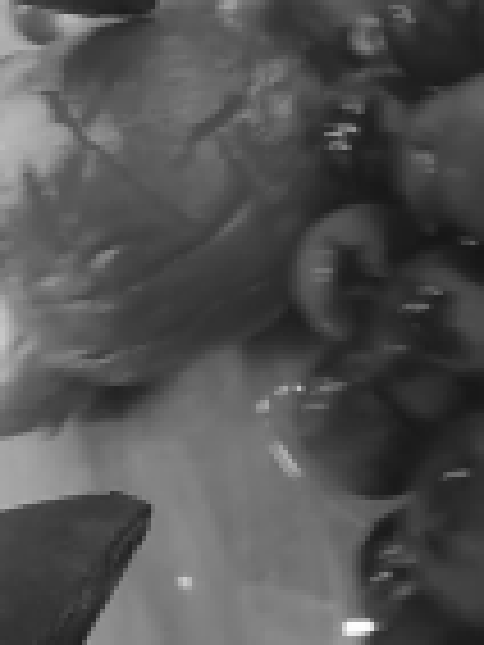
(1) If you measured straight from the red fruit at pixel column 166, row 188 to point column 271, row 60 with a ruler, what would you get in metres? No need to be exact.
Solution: 0.03 m.
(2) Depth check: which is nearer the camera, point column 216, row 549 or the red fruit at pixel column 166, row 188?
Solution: The red fruit at pixel column 166, row 188.
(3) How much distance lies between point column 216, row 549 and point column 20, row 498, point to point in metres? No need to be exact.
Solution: 0.07 m.
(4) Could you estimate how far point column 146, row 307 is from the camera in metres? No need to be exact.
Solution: 0.14 m.
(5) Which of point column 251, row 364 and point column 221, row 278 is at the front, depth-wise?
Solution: Point column 221, row 278.
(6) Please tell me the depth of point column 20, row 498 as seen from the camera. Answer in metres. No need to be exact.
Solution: 0.23 m.
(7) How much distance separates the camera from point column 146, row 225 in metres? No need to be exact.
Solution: 0.13 m.
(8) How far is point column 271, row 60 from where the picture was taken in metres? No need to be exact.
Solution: 0.14 m.
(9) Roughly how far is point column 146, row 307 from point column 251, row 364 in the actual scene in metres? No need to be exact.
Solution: 0.06 m.
